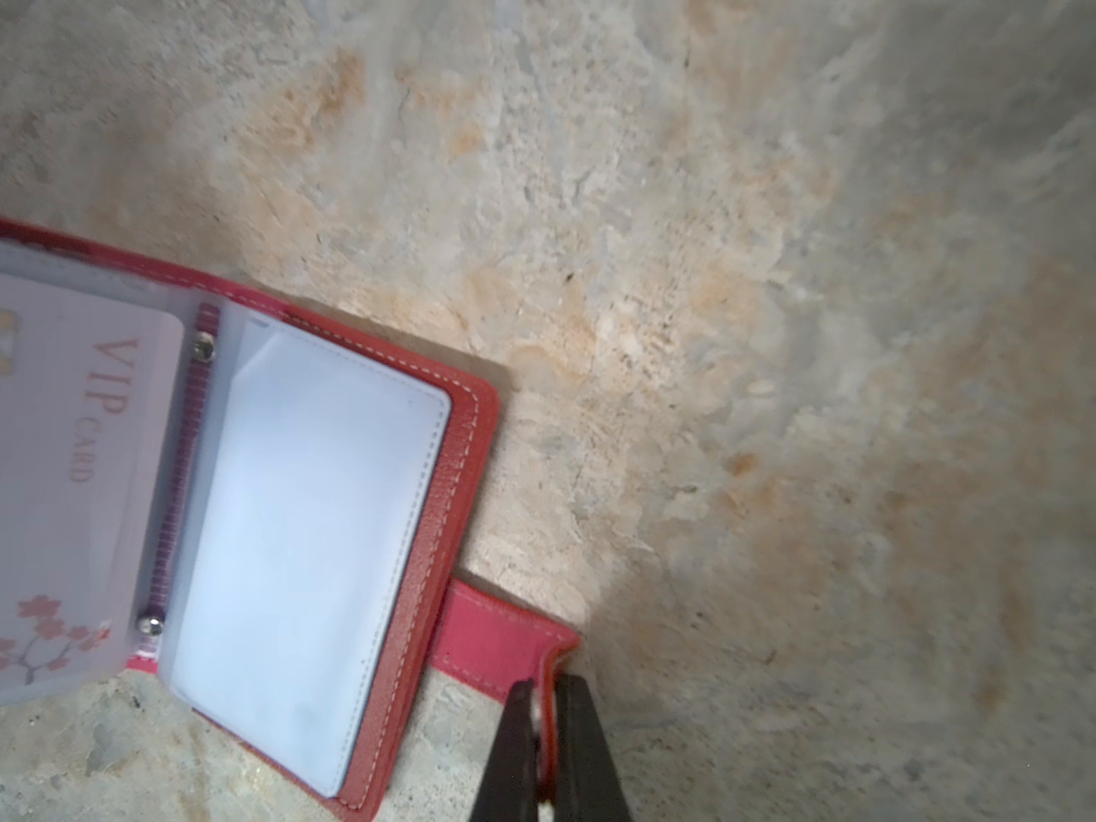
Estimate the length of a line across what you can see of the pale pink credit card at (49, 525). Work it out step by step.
Real span ≈ 9.3 cm
Opposite edges: (49, 285), (49, 691)
Apparent span = 691 − 285 = 406 px
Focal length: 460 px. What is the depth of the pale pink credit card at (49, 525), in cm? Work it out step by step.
Distance = focal length × real span / apparent span = 460 × 9.3 / 406 = 10.5 cm
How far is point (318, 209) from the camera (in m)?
0.110
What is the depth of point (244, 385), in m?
0.112
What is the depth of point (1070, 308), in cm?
7.5
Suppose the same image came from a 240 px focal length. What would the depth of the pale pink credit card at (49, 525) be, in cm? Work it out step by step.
Distance = focal length × real span / apparent span = 240 × 9.3 / 406 = 5.5 cm
